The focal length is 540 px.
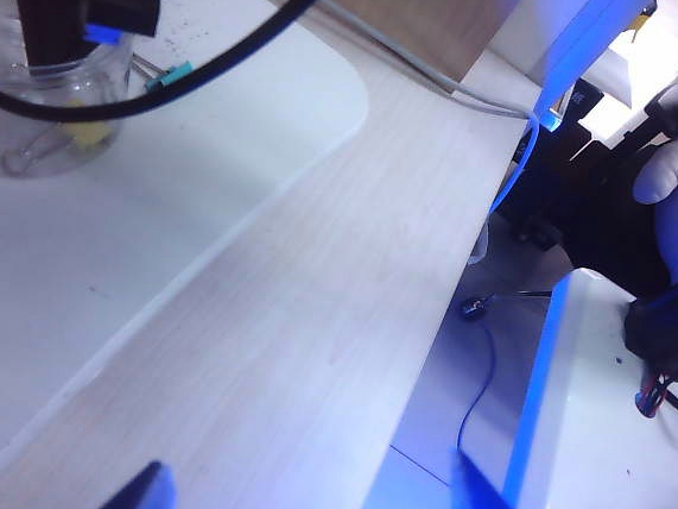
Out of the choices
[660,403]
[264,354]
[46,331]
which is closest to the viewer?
[46,331]

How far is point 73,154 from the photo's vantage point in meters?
0.280

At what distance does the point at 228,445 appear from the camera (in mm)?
295

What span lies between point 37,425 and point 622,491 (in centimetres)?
36.2

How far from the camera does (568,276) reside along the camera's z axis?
0.480 m

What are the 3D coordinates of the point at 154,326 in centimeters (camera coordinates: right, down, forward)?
(-10.5, 4.1, 31.3)

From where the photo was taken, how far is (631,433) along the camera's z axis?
39.7 cm

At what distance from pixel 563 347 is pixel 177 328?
295mm

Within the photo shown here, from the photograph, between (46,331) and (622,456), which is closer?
(46,331)

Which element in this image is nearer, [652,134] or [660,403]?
[660,403]

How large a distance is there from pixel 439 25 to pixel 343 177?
192 mm

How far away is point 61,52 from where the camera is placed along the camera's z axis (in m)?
0.229

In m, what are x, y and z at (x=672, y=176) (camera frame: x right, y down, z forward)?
(0.604, -0.141, 0.957)

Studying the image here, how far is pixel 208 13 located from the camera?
37.2 centimetres

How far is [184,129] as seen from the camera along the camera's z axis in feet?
1.034

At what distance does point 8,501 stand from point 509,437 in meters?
1.269

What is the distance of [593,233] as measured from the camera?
4.281 feet

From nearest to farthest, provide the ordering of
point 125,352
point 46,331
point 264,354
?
point 46,331, point 125,352, point 264,354

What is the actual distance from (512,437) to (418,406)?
0.266 metres

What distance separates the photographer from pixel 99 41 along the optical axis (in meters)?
0.211

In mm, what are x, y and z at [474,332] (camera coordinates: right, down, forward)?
(369, 212, 1453)

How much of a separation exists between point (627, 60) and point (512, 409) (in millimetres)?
922

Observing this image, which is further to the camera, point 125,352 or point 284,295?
point 284,295
